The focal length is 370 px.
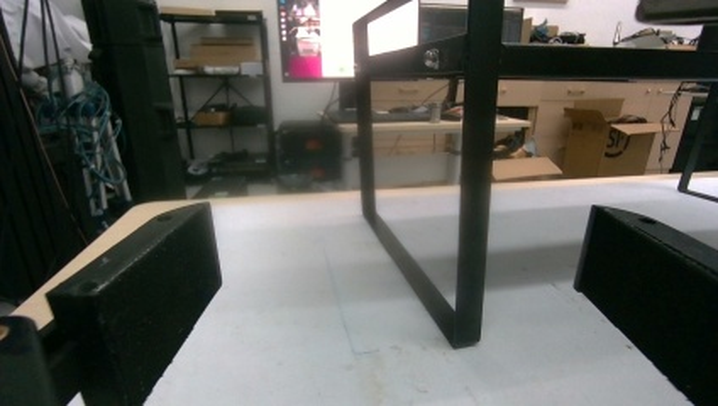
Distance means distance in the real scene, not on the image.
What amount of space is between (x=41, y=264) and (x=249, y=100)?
2.174 m

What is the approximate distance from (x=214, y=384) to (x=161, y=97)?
90.95 inches

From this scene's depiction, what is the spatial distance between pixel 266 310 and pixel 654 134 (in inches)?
103.40

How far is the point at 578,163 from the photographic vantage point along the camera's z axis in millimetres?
2561

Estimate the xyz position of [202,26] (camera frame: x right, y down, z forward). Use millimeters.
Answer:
(-1223, -1383, 2846)

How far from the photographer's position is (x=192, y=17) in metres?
2.566

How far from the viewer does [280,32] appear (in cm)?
152.6

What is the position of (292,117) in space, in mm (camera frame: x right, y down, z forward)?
(-552, -706, 3020)

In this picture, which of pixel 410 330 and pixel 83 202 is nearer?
pixel 410 330

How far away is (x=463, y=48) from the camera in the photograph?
0.514ft

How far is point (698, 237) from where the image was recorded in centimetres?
33.6

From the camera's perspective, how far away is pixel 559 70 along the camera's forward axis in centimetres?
16.7

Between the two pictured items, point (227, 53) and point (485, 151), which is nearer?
point (485, 151)

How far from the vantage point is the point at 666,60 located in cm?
17.0

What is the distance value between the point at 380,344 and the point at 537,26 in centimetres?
326.8

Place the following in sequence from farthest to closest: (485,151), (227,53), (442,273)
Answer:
(227,53), (442,273), (485,151)

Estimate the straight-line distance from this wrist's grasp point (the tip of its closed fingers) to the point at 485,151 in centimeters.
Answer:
7.5

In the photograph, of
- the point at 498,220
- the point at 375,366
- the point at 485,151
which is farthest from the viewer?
the point at 498,220

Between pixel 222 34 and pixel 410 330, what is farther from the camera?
pixel 222 34

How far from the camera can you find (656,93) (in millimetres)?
2178

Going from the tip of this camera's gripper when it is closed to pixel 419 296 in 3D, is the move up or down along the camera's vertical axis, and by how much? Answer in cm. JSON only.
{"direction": "down", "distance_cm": 5.4}

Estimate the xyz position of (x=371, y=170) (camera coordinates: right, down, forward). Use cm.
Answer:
(1.2, -3.2, 35.3)

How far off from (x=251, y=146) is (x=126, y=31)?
134.3 centimetres

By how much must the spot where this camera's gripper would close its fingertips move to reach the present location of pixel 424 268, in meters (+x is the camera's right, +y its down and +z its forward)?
(0.039, 0.041, 0.162)

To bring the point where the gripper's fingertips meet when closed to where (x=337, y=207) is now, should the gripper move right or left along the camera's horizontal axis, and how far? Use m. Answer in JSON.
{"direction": "left", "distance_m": 0.033}

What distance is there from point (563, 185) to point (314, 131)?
1.990 metres

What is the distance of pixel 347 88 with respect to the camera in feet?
5.476
